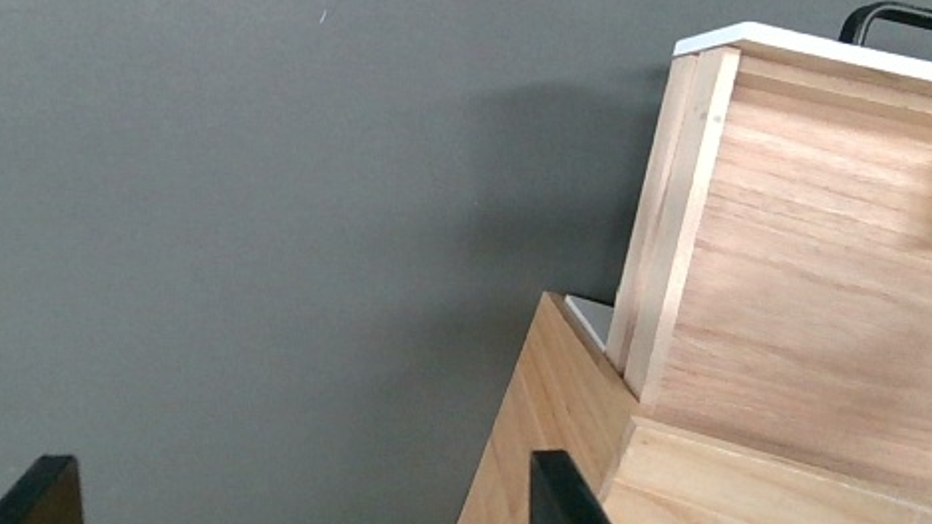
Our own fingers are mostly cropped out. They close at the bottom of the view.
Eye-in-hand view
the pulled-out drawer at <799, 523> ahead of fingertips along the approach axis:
20 cm
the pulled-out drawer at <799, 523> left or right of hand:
right
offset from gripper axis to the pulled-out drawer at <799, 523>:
23 cm right; 11 cm down
